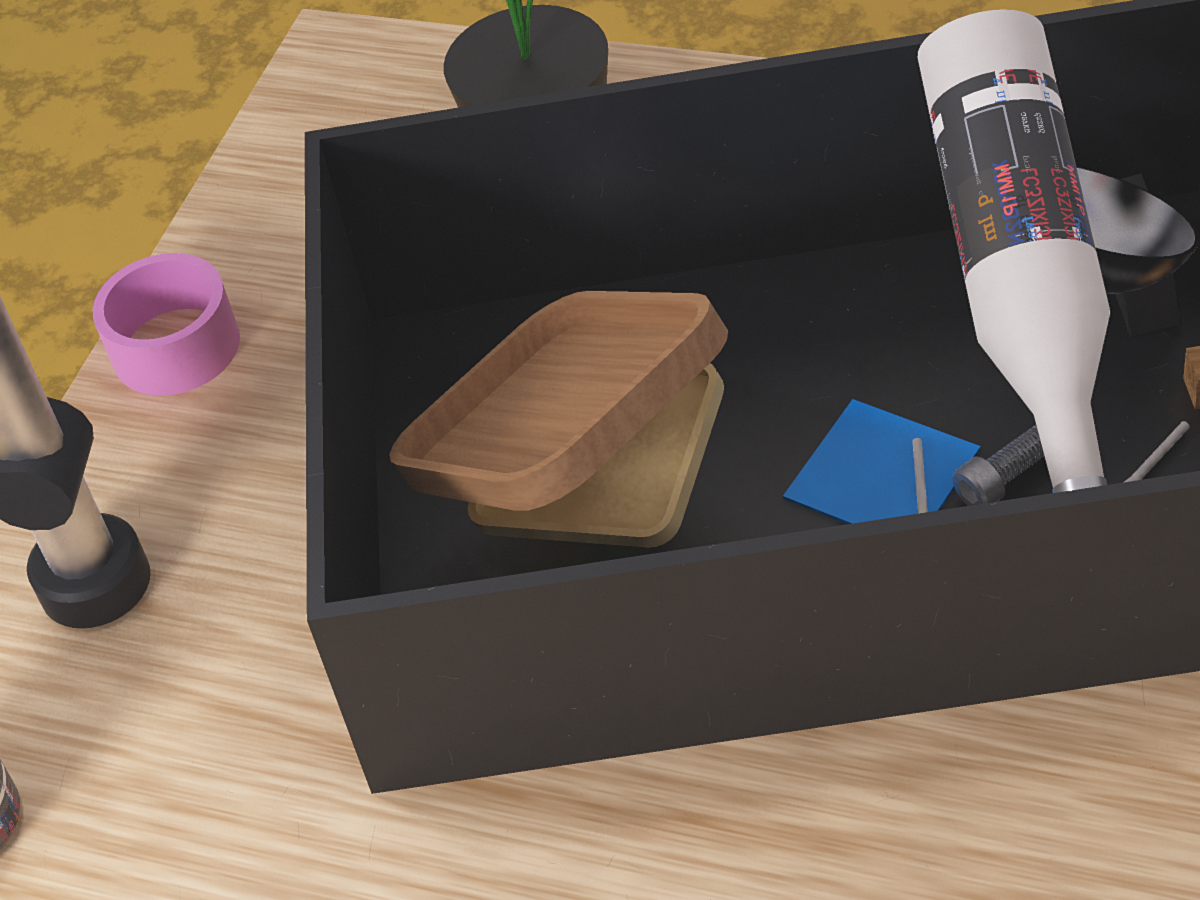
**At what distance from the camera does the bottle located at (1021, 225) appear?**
4.2 feet

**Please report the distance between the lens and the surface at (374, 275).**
5.1 feet

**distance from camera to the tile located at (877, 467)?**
4.7 feet

